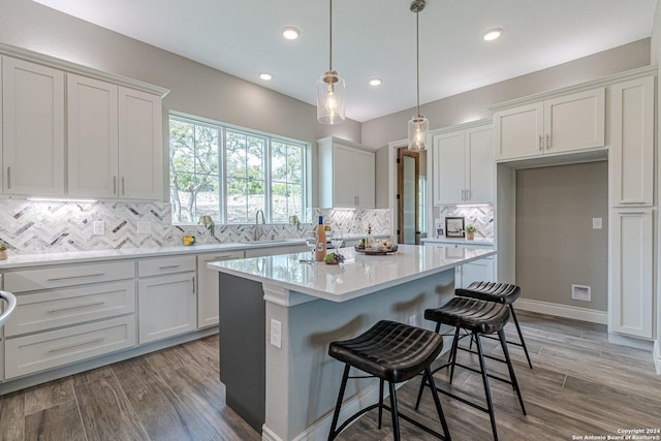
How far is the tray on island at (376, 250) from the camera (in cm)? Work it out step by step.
Edge pixels: (355, 250), (397, 250)
True size: about 34.6 cm
Apparent size = 397 - 355 = 42 px
Focal length: about 310 px
Distance from the camera = focal length * true size / apparent size = 310 * 34.6 / 42 = 255.4 cm
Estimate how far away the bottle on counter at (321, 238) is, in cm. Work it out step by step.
Edge pixels: (320, 215), (320, 262)
True size: about 32.2 cm
Apparent size = 262 - 215 = 47 px
Distance from the camera = focal length * true size / apparent size = 310 * 32.2 / 47 = 212.4 cm
